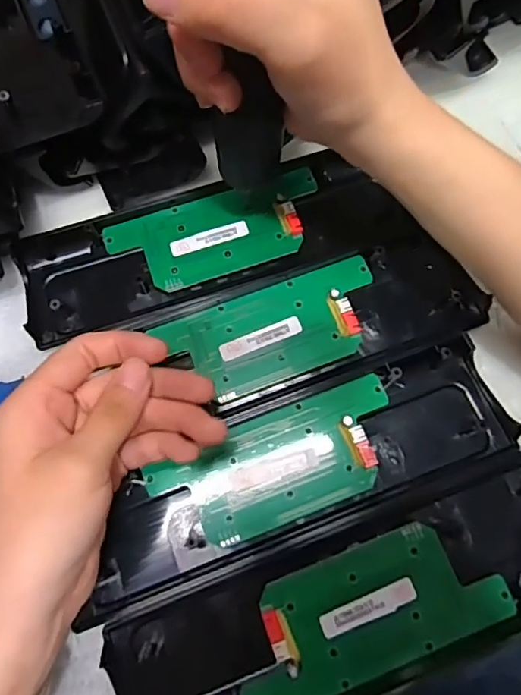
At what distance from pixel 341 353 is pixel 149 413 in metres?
0.117

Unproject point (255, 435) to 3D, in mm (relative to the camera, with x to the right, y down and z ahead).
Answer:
(-4, 44, 296)

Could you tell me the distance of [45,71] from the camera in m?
0.275

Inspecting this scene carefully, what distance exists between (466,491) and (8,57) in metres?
0.350

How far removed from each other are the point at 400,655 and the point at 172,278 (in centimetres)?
22.5

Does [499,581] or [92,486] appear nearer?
[92,486]

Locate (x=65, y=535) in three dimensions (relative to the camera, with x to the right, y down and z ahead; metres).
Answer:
(-0.076, 0.070, 0.208)

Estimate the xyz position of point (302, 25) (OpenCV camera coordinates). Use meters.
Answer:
(0.013, -0.101, 0.152)

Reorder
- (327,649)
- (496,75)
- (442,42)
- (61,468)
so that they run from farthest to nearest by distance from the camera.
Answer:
(496,75) → (442,42) → (327,649) → (61,468)

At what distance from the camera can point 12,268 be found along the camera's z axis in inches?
12.22

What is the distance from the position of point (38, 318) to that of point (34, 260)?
0.038 metres

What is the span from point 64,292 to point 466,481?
9.96 inches

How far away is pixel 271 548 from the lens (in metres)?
0.288

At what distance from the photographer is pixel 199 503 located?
0.936ft

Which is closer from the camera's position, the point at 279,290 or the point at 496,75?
the point at 279,290

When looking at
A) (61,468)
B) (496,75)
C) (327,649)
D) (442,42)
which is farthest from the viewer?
(496,75)

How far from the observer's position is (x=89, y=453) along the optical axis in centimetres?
21.8

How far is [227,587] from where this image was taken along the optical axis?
0.938 feet

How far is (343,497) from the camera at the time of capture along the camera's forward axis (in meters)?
0.289

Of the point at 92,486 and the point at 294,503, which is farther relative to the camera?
the point at 294,503

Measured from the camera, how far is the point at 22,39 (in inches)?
10.86

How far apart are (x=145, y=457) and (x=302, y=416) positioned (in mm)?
91

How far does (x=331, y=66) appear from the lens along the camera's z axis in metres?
0.163
